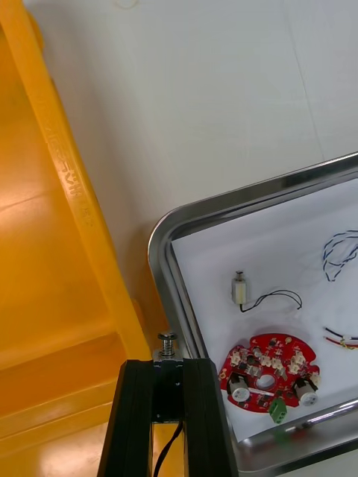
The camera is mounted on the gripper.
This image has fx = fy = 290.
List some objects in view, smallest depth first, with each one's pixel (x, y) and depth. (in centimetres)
1. yellow plastic bin: [68, 321]; 26.2 cm
2. red circuit board: [271, 364]; 26.3 cm
3. white paper sheet: [281, 245]; 26.5 cm
4. blue and white wire: [332, 268]; 27.1 cm
5. silver metal tray: [332, 431]; 27.1 cm

